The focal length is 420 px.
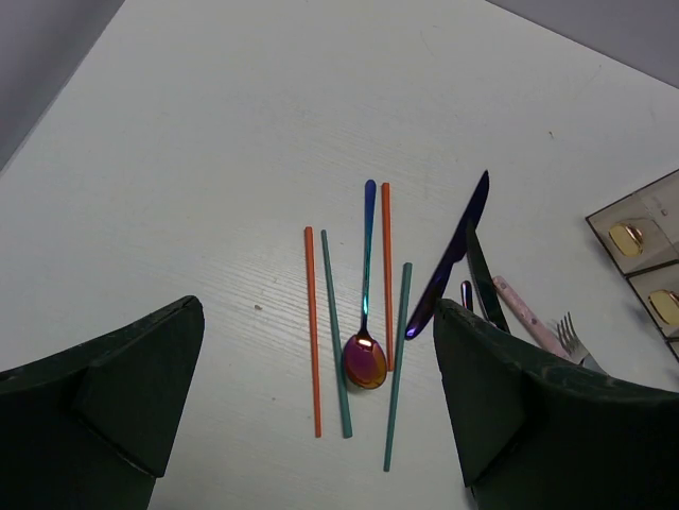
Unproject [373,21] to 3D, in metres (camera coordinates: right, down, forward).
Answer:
(0.052, -0.287, 0.501)

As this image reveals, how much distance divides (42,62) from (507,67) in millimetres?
523

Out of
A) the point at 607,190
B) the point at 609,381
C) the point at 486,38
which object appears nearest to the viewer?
the point at 609,381

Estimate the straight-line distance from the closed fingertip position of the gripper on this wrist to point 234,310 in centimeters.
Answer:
23.5

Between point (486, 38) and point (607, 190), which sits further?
point (486, 38)

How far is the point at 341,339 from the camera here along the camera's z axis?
38.0cm

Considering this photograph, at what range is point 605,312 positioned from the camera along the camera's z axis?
17.53 inches

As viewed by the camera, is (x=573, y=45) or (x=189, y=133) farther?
(x=573, y=45)

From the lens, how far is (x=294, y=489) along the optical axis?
1.106 ft

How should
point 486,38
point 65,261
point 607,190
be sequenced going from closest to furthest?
point 65,261
point 607,190
point 486,38

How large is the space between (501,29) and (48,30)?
526mm

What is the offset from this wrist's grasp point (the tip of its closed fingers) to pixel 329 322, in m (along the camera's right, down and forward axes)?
(0.004, 0.041, 0.233)

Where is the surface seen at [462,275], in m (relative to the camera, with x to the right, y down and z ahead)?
(0.133, 0.017, 0.424)

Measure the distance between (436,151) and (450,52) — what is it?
0.480 feet

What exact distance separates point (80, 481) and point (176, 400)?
4.6cm

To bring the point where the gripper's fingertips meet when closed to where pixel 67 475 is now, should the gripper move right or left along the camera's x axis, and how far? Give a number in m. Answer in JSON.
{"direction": "left", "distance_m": 0.043}

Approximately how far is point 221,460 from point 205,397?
0.167 ft

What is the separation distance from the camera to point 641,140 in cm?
53.2

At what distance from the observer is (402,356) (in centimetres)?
38.6

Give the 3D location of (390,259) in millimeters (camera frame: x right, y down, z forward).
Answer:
(59, 1, 412)

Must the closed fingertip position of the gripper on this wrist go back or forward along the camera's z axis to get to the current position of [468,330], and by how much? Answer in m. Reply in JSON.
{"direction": "back", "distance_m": 0.039}

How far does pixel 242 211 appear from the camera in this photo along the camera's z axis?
397mm

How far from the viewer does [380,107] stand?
1.525 ft

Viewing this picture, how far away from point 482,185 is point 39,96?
0.459m

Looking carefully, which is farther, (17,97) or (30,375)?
(17,97)

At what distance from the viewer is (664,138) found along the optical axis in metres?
0.542

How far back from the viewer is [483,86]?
0.505 meters
